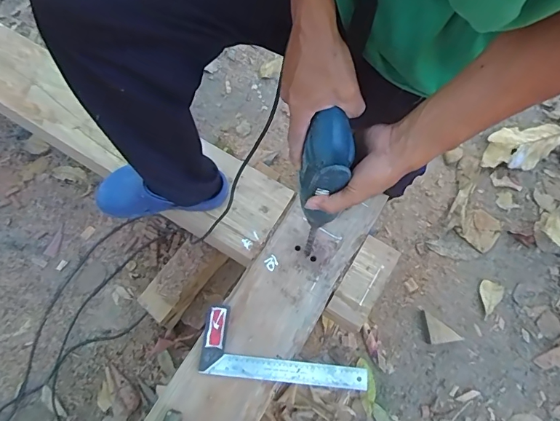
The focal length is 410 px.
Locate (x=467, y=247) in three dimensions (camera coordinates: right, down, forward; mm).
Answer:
(545, 107, 1198)

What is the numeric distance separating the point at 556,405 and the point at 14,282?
1468 mm

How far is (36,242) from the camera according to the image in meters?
1.186

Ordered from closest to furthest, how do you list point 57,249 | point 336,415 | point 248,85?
point 336,415 < point 57,249 < point 248,85

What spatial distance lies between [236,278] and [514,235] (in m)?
0.824

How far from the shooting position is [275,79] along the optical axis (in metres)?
1.383

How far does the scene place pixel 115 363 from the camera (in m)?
1.075

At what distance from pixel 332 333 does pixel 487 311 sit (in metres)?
0.436

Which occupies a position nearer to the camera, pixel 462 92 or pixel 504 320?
pixel 462 92

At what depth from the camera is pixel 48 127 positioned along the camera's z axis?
90.7 centimetres

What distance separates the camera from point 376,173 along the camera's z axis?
1.451ft

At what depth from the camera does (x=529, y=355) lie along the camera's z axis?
110.2 cm

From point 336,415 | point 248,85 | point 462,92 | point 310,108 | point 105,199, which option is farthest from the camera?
point 248,85

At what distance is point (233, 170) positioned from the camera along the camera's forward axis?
88.0 centimetres

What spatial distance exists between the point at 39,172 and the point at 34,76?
383 mm

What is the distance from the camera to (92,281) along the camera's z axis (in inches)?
45.18

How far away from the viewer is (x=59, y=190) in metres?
1.233

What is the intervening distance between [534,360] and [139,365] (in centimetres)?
104.7

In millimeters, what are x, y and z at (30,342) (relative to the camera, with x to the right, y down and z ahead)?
(-660, 349, 1087)

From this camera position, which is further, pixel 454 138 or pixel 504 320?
pixel 504 320

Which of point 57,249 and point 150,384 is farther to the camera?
point 57,249

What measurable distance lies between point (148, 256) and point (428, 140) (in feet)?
3.062

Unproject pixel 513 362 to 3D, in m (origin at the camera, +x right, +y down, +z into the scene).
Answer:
(0.623, 0.404, 1.097)
